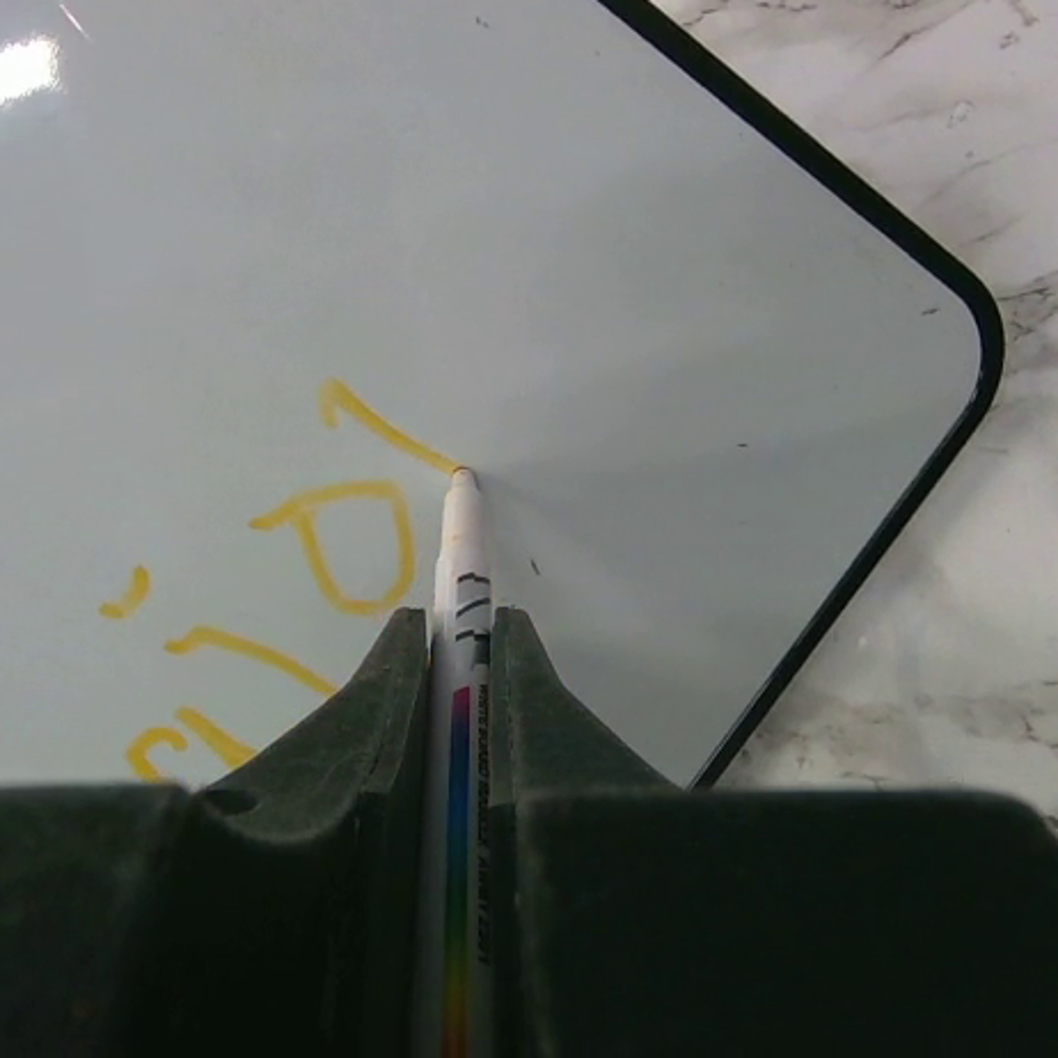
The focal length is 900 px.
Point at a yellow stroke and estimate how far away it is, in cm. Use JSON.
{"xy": [298, 509], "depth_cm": 17.9}
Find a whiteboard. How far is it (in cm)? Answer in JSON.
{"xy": [166, 257], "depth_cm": 15.9}
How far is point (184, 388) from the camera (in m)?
0.167
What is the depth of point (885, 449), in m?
0.197
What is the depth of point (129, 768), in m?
0.193
